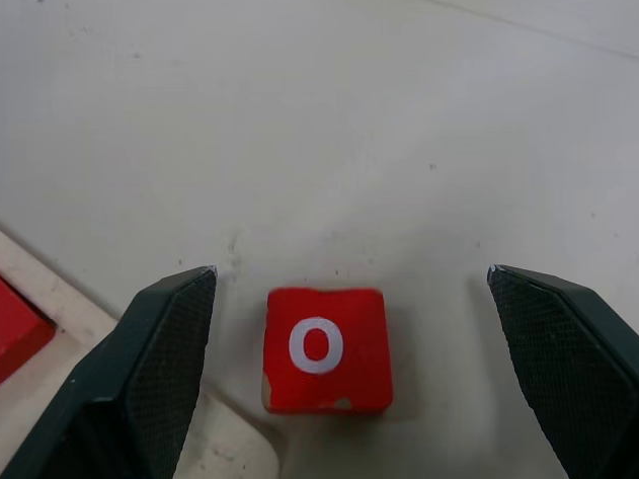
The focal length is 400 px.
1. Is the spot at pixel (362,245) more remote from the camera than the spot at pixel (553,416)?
yes
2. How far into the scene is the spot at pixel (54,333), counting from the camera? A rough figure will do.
Roughly 10 cm from the viewpoint.
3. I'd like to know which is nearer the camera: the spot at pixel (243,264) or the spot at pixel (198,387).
The spot at pixel (198,387) is closest.
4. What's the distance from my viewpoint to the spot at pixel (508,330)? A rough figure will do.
The camera is 10 cm from the spot at pixel (508,330).
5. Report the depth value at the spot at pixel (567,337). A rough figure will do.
Close to 7 cm.
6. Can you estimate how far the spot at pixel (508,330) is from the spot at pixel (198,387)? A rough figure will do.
Approximately 8 cm.
